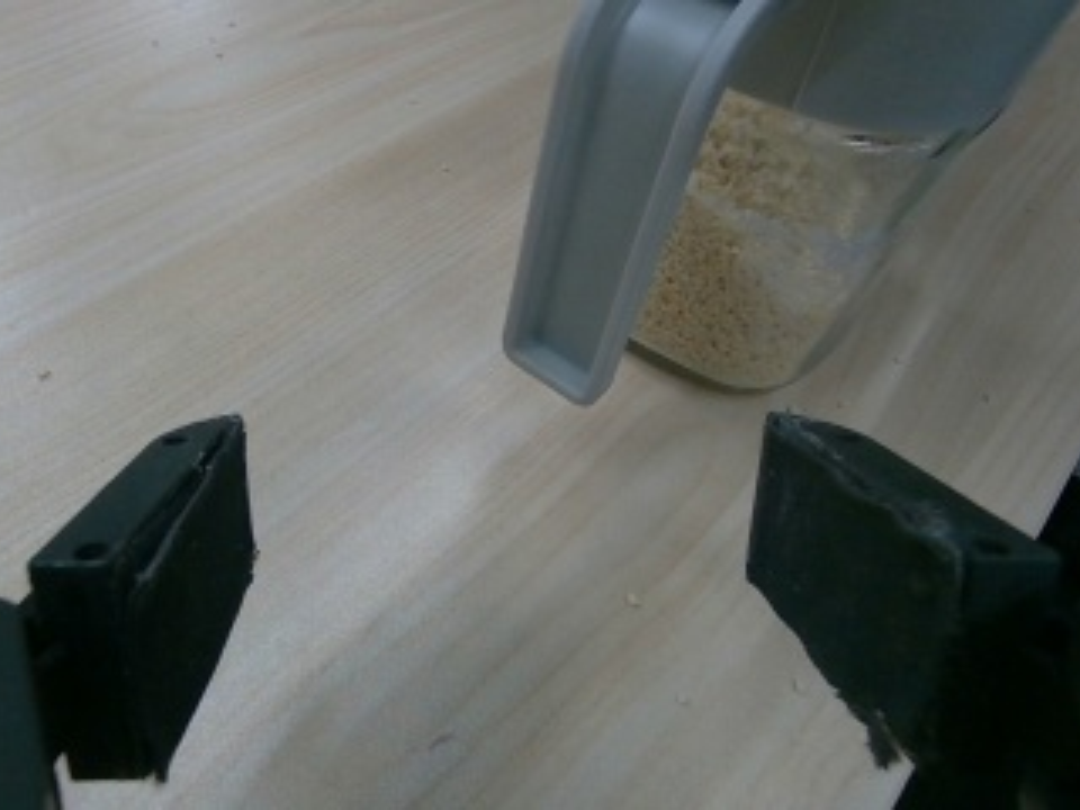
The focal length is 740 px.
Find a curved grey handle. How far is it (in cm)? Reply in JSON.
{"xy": [653, 48], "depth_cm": 9.9}
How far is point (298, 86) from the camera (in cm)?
24.5
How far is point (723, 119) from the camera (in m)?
0.125
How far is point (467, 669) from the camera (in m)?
0.130
